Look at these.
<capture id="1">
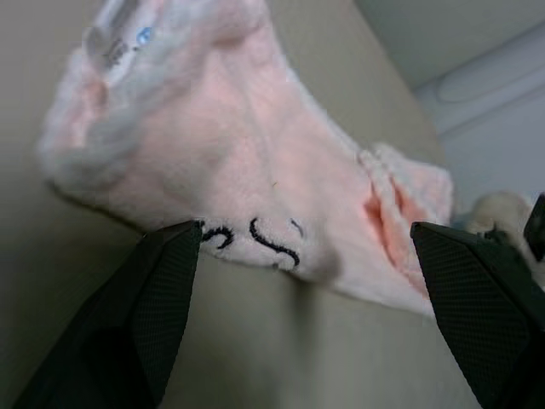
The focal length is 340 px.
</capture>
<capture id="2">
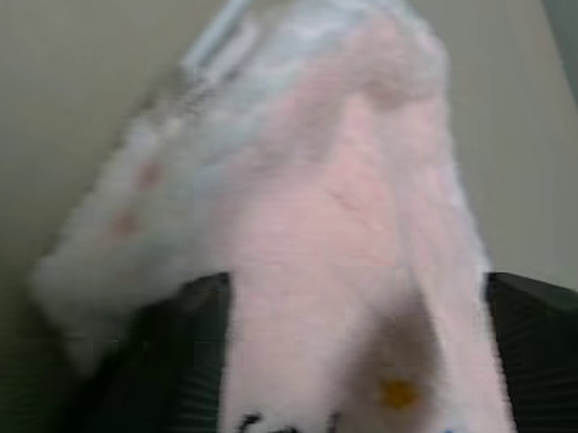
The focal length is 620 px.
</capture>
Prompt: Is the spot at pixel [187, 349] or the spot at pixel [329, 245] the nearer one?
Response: spot at pixel [187, 349]

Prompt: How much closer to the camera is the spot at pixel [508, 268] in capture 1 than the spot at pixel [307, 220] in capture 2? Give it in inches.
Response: 1.5

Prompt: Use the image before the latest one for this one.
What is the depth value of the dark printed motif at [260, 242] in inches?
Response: 4.8

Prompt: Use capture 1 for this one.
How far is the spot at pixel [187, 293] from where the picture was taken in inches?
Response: 3.5

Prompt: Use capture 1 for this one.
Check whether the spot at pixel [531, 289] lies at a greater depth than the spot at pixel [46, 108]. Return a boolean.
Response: false

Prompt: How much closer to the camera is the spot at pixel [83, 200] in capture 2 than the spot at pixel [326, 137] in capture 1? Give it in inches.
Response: 5.0

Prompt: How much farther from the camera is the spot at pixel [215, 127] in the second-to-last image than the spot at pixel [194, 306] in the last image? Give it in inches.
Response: 1.1

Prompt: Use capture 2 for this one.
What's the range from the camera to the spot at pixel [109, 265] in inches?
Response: 3.4

